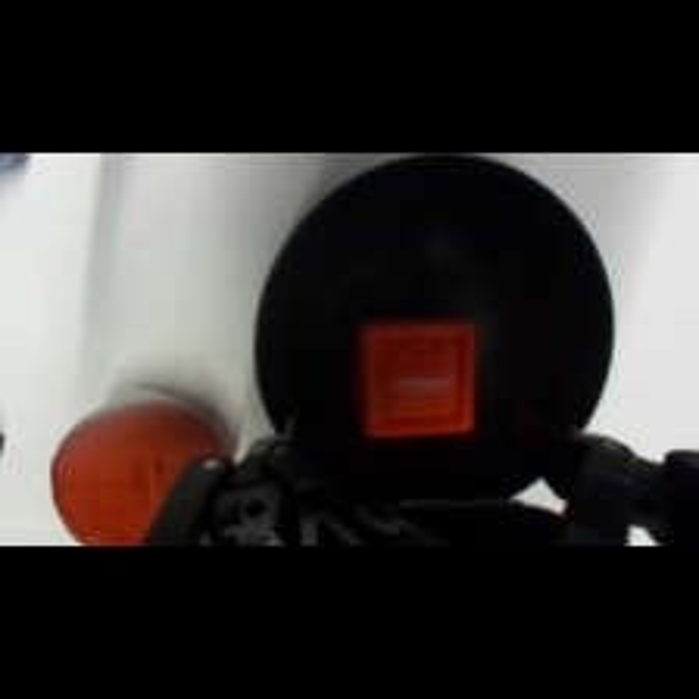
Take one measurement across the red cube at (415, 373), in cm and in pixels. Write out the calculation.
Real size: about 5.4 cm
Endpoints: (415, 322), (415, 435)
Size in pixels = 435 - 322 = 113 px
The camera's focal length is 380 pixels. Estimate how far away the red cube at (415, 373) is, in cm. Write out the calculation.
Distance = focal length * real size / size in pixels = 380 * 5.4 / 113 = 18.2 cm
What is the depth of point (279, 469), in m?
0.098
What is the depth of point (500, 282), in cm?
21.9
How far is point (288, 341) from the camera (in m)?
0.195
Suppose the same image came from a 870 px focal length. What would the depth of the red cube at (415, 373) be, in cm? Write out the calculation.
Distance = focal length * real size / size in pixels = 870 * 5.4 / 113 = 41.6 cm
